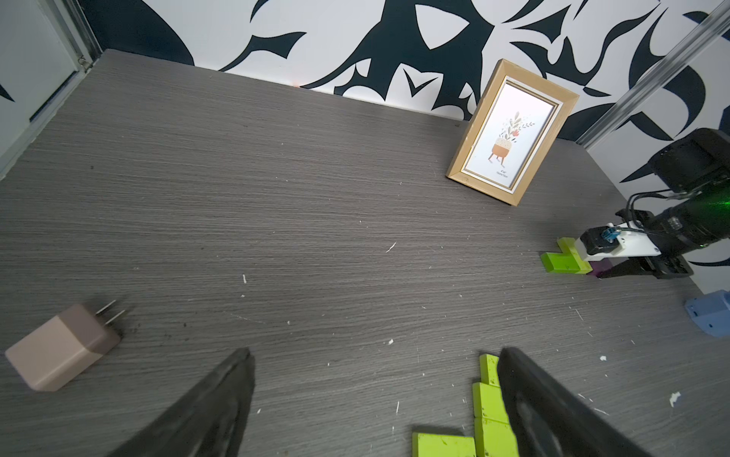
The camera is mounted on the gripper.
[request] please estimate depth for pixel (x=128, y=325)
(Unit: inches) Use a full sentence.
[reply] From the lens, pixel (x=128, y=325) is about 9.1 in away.
[request] Determine whether pixel (x=458, y=42) is positioned at a distance of less than 9 in from the camera.
[reply] No.
[request] Tell me the distance from the viewpoint to pixel (x=99, y=30). (Unit: inches) Use a full sentence.
[reply] Relative to the camera, pixel (x=99, y=30) sits at a depth of 16.2 in.
[request] the camera and pixel (x=625, y=20) more than 42 in apart?
[reply] No.
[request] Estimate the true distance between pixel (x=368, y=23) and pixel (x=458, y=42). (Unit: inches) Use a full sentence.
[reply] From pixel (x=368, y=23) to pixel (x=458, y=42) it is 7.2 in.
